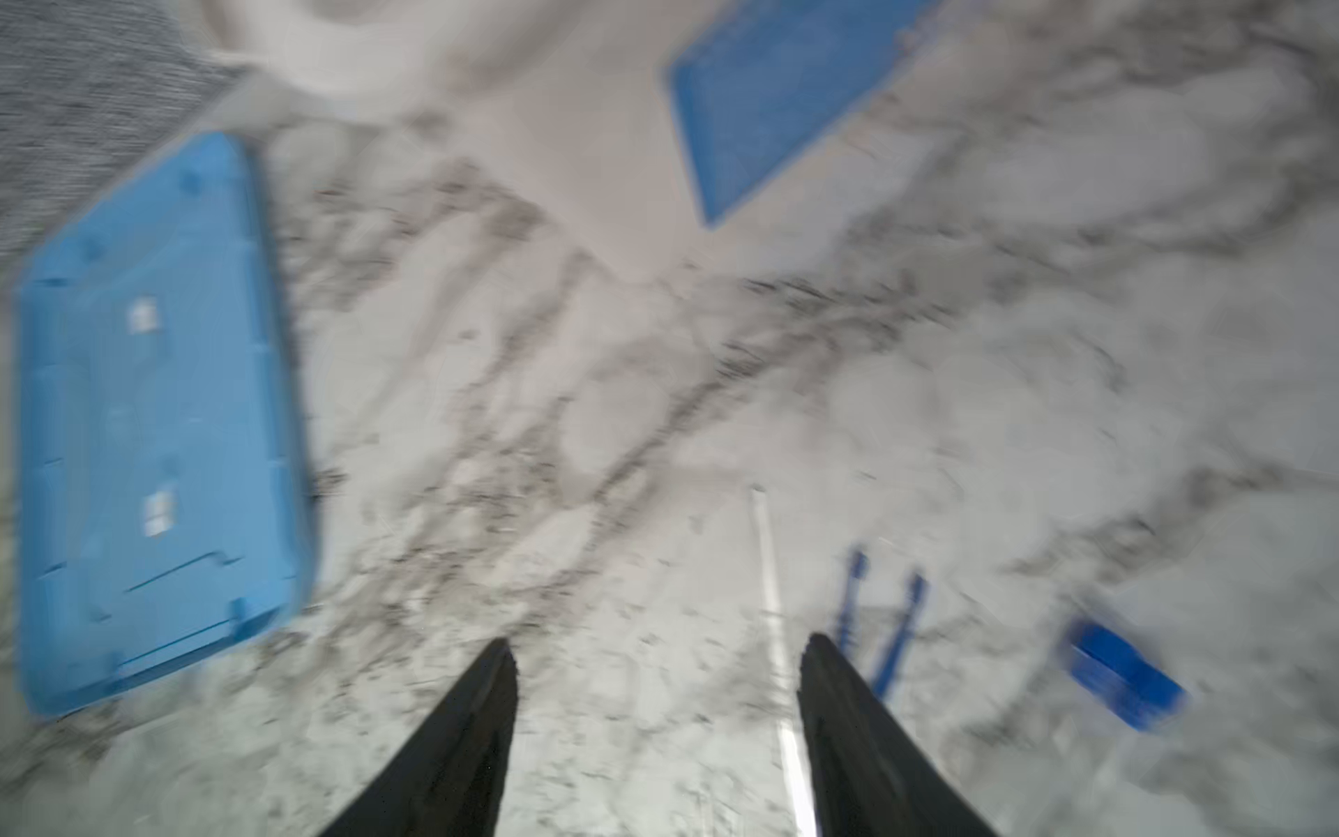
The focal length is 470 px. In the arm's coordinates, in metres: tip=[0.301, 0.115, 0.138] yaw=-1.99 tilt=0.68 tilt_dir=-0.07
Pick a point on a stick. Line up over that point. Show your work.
Stick: at (771, 602)
Spot straight below the gripper: (721, 564)
Error right in the picture ≈ 0.022 m
Error up in the picture ≈ -0.015 m
Picture right, in the arm's axes = (cos(yaw), sin(yaw)) = (cos(-1.99), sin(-1.99)) = (-0.407, -0.913)
Picture up, in the arm's axes = (-sin(yaw), cos(yaw)) = (0.913, -0.407)
Move = error right × picture right + error up × picture up = 0.022 × (-0.407, -0.913) + (-0.015) × (0.913, -0.407) = (-0.023, -0.014) m
Goal = tip + move = (0.301, 0.115) + (-0.023, -0.014) = (0.278, 0.101) m
Length of the move = √((-0.023)² + (-0.014)²) = 0.027 m
Lined up to begin with (within 0.02 m)? 0.027 ≥ 0.02, so no
